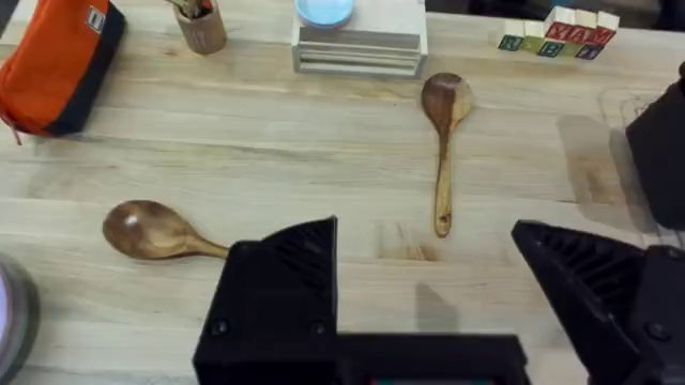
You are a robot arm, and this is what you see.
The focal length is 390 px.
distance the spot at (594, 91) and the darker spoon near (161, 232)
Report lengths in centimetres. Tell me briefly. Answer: The real-world distance between the spot at (594, 91) and the darker spoon near (161, 232) is approximately 62.9cm.
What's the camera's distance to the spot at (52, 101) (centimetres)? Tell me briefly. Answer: The range from the camera to the spot at (52, 101) is 47.4cm.
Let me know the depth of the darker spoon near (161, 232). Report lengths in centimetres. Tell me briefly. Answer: The range from the camera to the darker spoon near (161, 232) is 44.7cm.
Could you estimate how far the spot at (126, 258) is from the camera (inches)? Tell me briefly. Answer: The camera is separated from the spot at (126, 258) by 17.7in.
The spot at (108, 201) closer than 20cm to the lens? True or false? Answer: False
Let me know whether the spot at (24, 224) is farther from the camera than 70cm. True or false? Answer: False
